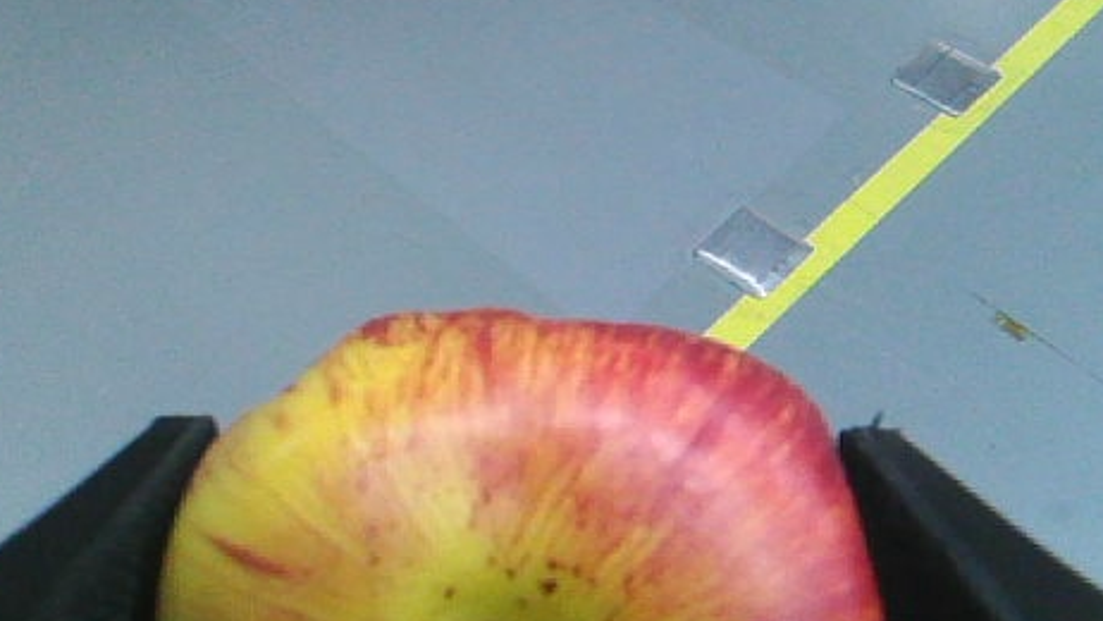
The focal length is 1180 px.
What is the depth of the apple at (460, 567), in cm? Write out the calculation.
Physical size ~ 6.0 cm
Opposite edges: (165, 567), (870, 567)
Size in pixels = 870 - 165 = 705 px
Distance = focal length * physical size / size in pixels = 1180 * 6.0 / 705 = 10.0 cm
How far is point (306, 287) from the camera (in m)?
1.582
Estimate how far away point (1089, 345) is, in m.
1.422
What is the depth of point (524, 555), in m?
0.099
